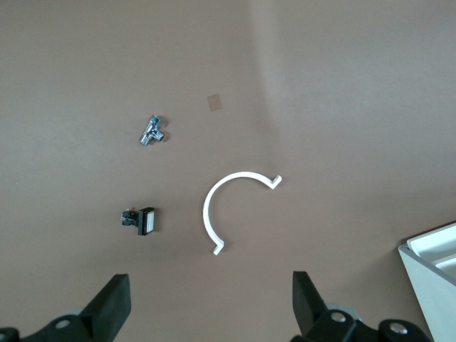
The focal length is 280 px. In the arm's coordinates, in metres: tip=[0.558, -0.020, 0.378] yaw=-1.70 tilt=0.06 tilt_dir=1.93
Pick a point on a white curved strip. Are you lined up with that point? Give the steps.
White curved strip: pixel (273, 183)
Where the gripper would land: (235, 182)
Error right in the image ≈ 0.072 m
Error up in the image ≈ 0.000 m
Image right, in the arm's axes = (cos(yaw), sin(yaw)) = (cos(-1.70), sin(-1.70)) = (-0.129, -0.992)
Image up, in the arm's axes = (-sin(yaw), cos(yaw)) = (0.992, -0.129)
Move = error right × image right + error up × image up = 0.072 × (-0.129, -0.992) + 0.000 × (0.992, -0.129) = (-0.009, -0.071) m
New position = tip + move = (0.558, -0.020) + (-0.009, -0.071) = (0.549, -0.091) m
Length of the move = √((-0.009)² + (-0.071)²) = 0.072 m
Lined up (within 0.02 m)? 0.072 ≥ 0.02, so no
